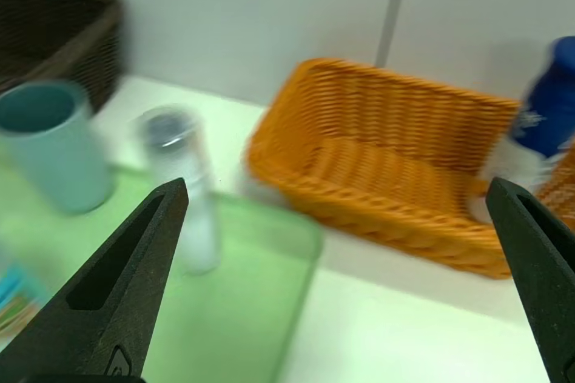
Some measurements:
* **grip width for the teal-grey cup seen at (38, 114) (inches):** 3
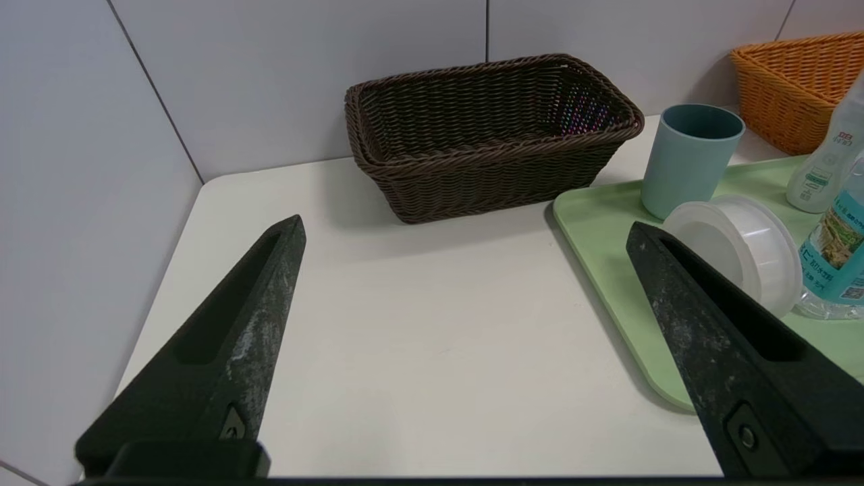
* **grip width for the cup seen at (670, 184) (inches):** 3
